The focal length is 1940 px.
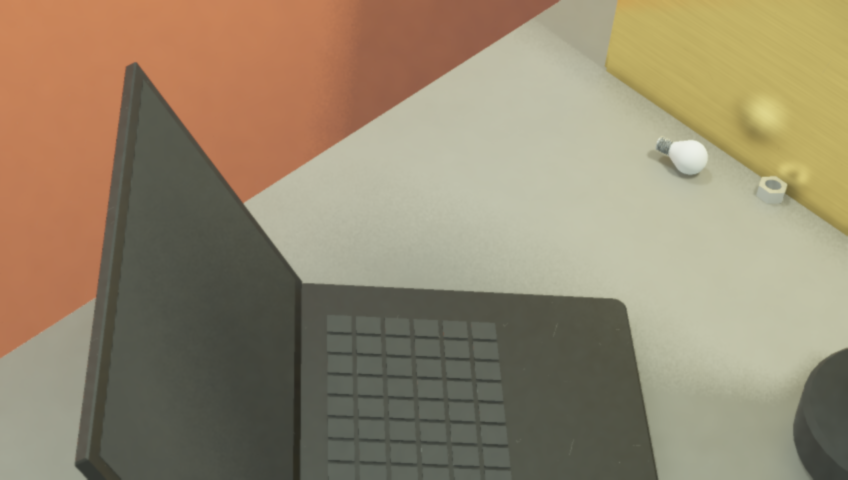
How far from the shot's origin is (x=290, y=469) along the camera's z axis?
45.13 inches

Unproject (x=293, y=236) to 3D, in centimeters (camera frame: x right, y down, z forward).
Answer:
(-9.1, -0.2, 134.7)

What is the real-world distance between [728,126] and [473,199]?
212mm

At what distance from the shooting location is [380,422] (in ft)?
3.930

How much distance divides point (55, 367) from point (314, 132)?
642 mm

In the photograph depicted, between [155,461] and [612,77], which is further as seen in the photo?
[612,77]

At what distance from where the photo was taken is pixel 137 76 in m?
1.167

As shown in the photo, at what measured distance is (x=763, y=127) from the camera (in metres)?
1.436

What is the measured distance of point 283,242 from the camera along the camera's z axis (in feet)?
4.398

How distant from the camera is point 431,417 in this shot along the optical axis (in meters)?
1.206

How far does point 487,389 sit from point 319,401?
108 millimetres

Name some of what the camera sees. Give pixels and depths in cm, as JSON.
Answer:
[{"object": "nut", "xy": [771, 190], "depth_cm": 142.8}]

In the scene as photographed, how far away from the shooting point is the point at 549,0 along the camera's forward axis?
208.7 cm

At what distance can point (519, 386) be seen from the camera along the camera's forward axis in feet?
4.059

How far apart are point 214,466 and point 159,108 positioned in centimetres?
24.4

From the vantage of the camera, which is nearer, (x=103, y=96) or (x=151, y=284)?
(x=151, y=284)

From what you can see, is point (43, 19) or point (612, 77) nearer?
point (43, 19)

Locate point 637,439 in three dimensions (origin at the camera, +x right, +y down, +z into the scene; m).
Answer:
(0.133, 0.125, 1.212)
